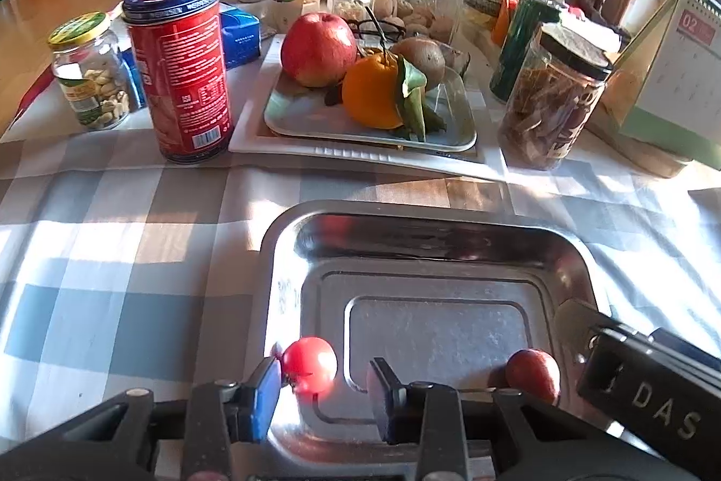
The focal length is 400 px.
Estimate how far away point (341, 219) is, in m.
0.278
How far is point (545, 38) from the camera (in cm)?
26.8
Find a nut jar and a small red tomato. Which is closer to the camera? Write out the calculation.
Nut jar: at (94, 73), depth ≈ 30.6 cm
Small red tomato: at (309, 364), depth ≈ 22.3 cm
Comparison: 22.3 < 30.6
Closer: small red tomato
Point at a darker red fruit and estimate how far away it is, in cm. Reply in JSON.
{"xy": [533, 375], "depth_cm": 22.4}
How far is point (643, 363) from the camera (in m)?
0.079
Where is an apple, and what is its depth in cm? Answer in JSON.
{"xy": [317, 49], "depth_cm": 32.0}
